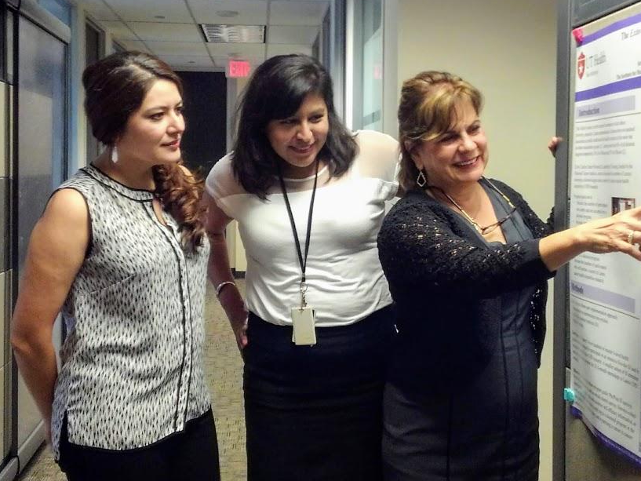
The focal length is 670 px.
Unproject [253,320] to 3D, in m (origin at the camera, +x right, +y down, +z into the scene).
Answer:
(-0.17, 0.20, 1.66)

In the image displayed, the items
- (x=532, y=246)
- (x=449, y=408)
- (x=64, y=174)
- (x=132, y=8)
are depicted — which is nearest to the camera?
(x=532, y=246)

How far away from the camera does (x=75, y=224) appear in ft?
4.04

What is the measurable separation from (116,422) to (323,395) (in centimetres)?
49

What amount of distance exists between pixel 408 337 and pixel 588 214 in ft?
1.32

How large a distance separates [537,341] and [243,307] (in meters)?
0.85

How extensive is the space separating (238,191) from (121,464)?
2.27 feet

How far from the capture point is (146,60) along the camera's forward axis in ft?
4.44

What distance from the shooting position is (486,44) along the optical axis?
2359mm

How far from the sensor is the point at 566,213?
121 centimetres

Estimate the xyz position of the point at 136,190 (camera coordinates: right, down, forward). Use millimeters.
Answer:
(-380, -103, 1377)

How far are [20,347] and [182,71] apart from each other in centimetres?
801

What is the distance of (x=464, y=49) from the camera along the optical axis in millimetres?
2351

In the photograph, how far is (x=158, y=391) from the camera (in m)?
1.33

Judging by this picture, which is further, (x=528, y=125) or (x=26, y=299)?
(x=528, y=125)

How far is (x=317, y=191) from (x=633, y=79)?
2.58ft

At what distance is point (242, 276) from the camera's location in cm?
747

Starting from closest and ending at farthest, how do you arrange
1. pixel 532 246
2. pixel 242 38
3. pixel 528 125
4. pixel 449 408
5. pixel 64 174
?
pixel 532 246 → pixel 449 408 → pixel 528 125 → pixel 64 174 → pixel 242 38

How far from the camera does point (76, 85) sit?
18.5 feet

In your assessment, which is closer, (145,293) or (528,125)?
(145,293)

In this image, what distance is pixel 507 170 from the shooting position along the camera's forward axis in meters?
2.41

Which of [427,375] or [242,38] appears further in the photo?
[242,38]

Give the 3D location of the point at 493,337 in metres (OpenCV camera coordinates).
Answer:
(0.32, 0.18, 1.22)
